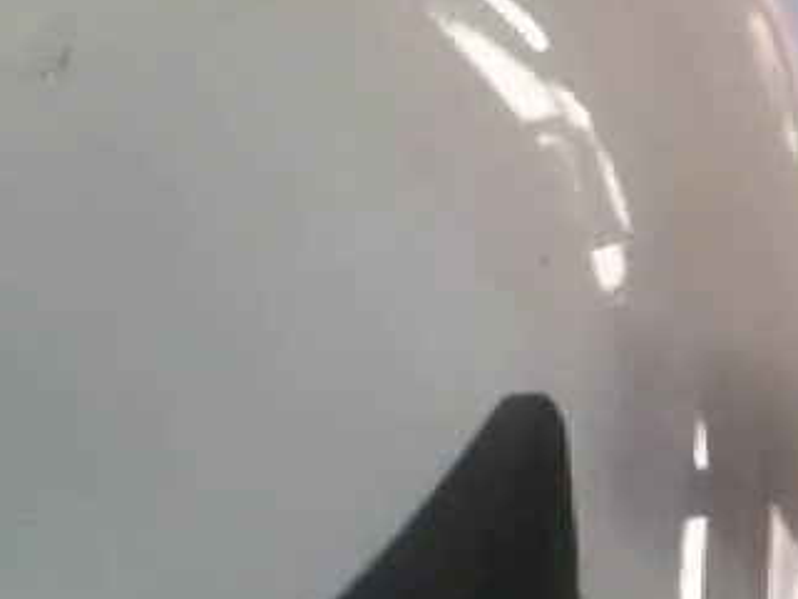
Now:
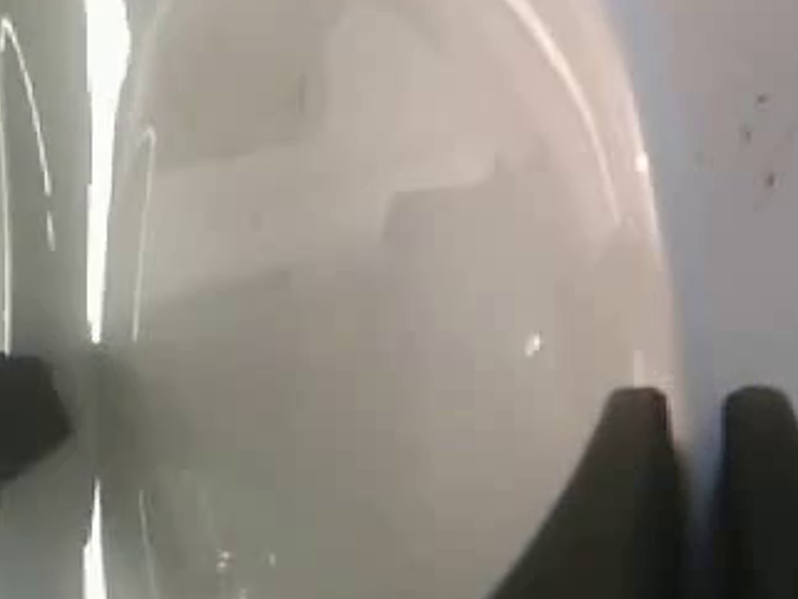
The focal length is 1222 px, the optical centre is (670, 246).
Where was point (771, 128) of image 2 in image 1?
out of view
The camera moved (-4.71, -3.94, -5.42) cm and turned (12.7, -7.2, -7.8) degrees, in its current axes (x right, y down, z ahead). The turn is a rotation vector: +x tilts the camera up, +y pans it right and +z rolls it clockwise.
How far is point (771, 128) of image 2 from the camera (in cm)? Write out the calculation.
Match in image 1: out of view, so can't triangulate
Depth by eye: about 26.8 cm
